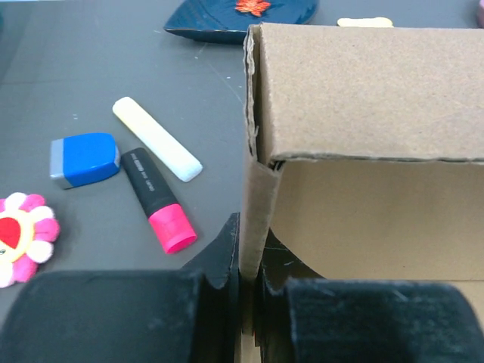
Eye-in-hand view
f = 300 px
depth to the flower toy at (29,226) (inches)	8.5
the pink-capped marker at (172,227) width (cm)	2.6
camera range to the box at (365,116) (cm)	6.3
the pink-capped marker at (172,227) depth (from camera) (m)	0.224
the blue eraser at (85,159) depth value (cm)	25.0
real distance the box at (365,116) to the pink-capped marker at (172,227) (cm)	18.7
